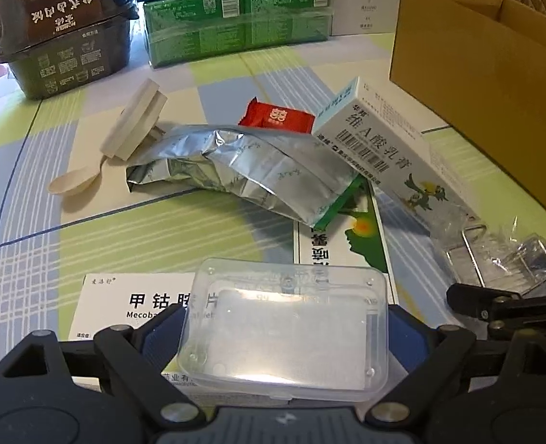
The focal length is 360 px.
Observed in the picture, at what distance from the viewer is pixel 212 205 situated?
270mm

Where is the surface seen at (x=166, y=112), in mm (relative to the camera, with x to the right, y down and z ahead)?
(-115, -117, 361)

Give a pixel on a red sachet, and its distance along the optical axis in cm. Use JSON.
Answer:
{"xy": [276, 117], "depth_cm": 30.5}

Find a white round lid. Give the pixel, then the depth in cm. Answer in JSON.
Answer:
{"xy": [134, 127], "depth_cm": 27.1}

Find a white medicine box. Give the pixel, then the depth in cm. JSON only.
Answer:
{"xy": [123, 300], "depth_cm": 18.5}

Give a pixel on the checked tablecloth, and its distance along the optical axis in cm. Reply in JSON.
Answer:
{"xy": [28, 203], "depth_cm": 27.3}

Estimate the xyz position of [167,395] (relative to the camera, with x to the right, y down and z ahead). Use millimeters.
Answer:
(-22, 35, 66)

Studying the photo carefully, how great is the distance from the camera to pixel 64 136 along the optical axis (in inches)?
13.37

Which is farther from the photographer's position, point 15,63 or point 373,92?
point 15,63

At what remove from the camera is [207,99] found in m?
0.376

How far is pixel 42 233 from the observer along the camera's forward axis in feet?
0.821

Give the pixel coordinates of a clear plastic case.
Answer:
[287,328]

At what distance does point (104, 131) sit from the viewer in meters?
0.343

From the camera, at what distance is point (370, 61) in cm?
44.8

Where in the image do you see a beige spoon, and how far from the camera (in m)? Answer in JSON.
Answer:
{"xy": [73, 181], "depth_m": 0.276}

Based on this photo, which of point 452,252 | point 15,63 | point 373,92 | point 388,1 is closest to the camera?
point 373,92

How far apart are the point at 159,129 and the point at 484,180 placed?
0.988 feet

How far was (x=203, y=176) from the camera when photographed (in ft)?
0.812

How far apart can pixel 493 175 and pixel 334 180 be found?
0.615ft

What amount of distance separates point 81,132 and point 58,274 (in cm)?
18.4

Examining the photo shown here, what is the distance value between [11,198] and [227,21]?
33.6cm

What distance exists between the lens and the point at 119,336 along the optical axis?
0.089 m

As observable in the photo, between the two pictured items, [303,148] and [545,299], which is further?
[303,148]
